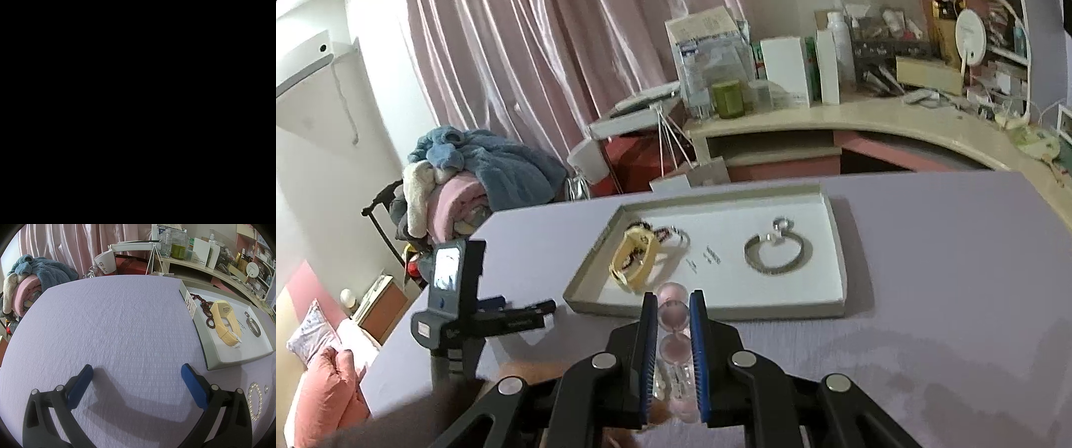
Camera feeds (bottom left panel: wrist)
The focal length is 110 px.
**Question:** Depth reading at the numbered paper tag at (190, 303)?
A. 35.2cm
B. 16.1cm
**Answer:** B

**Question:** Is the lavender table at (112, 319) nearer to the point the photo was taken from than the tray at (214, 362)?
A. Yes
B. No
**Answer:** B

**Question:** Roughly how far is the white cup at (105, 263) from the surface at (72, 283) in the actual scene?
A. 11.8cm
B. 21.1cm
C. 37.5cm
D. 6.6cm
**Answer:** B

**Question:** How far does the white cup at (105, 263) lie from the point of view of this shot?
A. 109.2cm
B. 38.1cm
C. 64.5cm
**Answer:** B

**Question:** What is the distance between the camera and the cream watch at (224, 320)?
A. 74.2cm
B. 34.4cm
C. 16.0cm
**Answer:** C

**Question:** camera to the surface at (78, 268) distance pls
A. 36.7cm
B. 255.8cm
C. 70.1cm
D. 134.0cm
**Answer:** C

